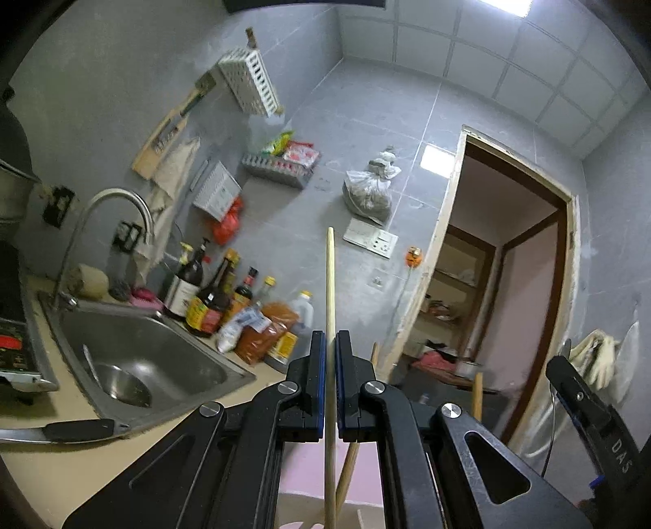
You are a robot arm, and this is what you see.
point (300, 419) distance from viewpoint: 2.7 in
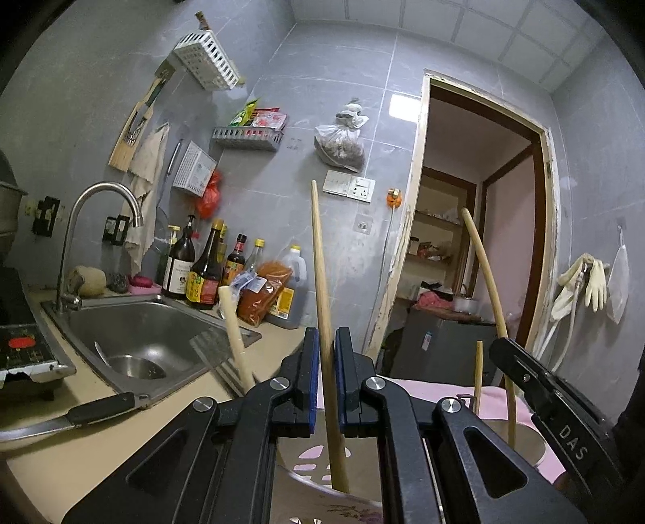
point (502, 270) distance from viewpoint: 54.0 in
